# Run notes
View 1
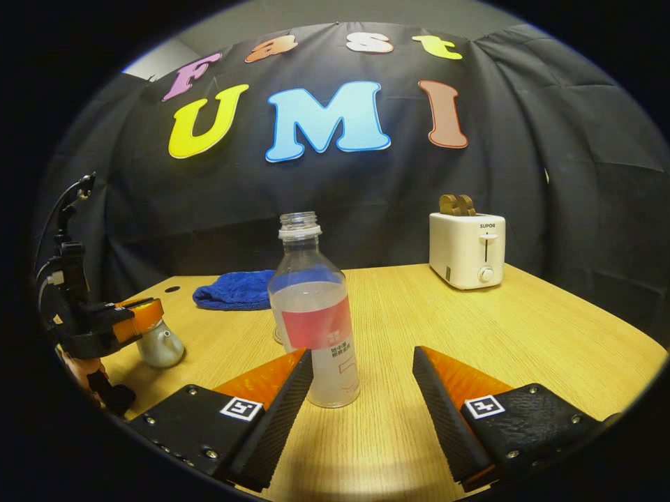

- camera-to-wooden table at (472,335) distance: 209 mm
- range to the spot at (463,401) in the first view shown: 62 mm
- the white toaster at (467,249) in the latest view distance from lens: 309 mm
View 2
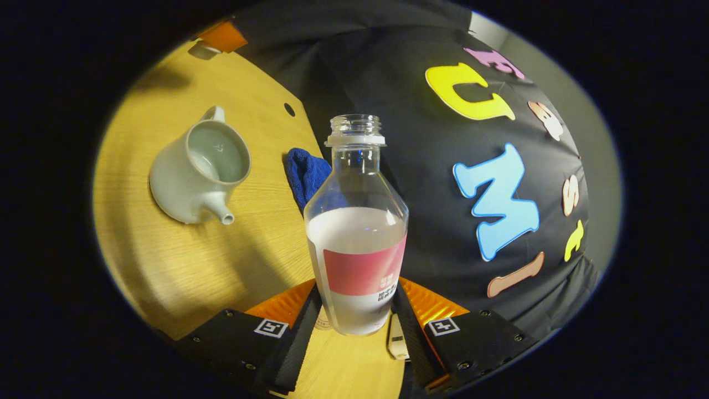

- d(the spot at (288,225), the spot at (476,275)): 541 mm
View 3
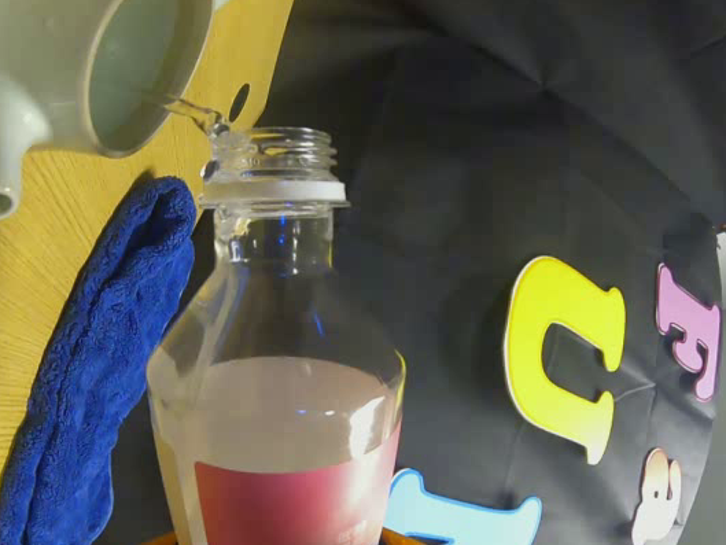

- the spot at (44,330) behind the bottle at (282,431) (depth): 139 mm
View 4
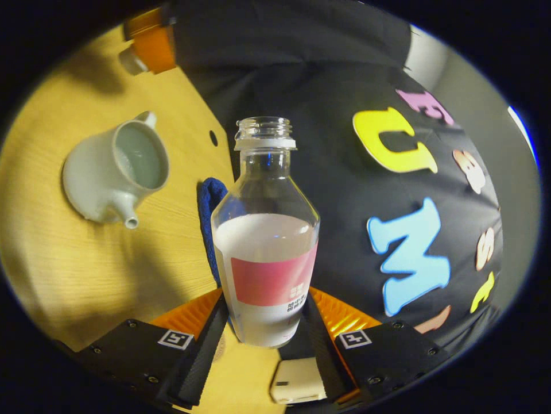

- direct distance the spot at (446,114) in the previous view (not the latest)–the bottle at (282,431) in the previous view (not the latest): 722 mm
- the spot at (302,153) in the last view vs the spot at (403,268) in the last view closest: the spot at (403,268) in the last view
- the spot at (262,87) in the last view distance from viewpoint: 576 mm
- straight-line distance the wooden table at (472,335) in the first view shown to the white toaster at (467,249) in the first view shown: 162 mm
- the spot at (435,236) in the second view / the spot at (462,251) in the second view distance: 103 mm
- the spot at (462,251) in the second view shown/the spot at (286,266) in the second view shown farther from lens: the spot at (462,251) in the second view shown
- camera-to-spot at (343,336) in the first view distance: 128 mm
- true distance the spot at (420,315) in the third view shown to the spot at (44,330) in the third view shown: 446 mm
